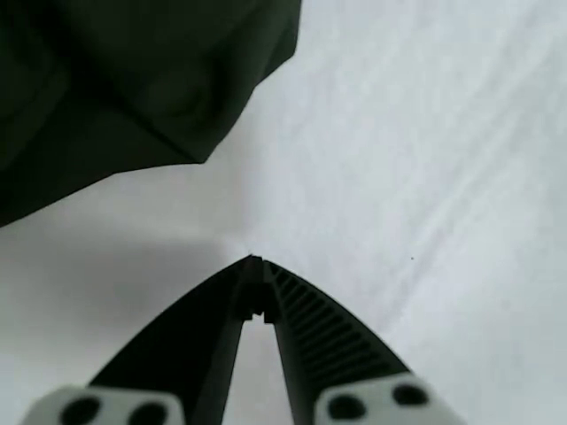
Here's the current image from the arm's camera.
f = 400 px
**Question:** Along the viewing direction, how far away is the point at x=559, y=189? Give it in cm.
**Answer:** 12.7 centimetres

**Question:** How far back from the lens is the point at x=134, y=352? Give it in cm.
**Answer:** 8.8 centimetres

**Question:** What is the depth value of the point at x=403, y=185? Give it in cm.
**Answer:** 12.6 centimetres

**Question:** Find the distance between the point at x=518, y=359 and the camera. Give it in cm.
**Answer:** 15.7 centimetres

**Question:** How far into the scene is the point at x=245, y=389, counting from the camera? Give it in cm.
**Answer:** 16.1 centimetres

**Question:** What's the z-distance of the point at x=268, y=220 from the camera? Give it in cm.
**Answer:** 13.1 centimetres

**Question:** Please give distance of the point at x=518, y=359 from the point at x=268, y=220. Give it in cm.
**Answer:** 11.4 centimetres

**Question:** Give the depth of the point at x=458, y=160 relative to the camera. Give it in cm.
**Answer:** 12.3 centimetres

